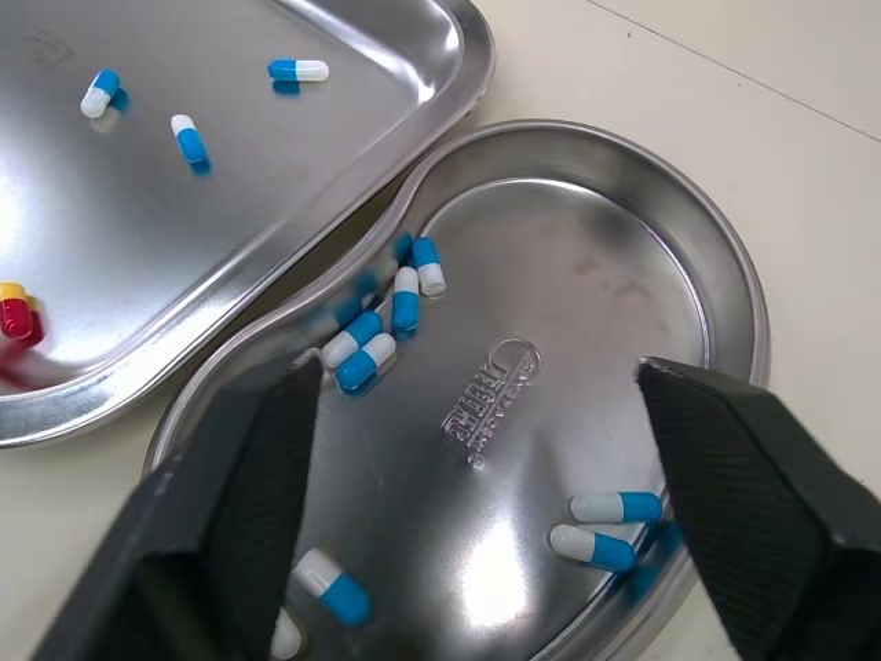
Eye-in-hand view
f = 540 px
What is the real-world size of the blue-white capsule at (317, 572) at its longest? I need it in cm. Just the number.
2.1
Tell me the distance from the viewpoint to the shiny silver tray at (588, 260). I need it in cm. Just the number.
17.6
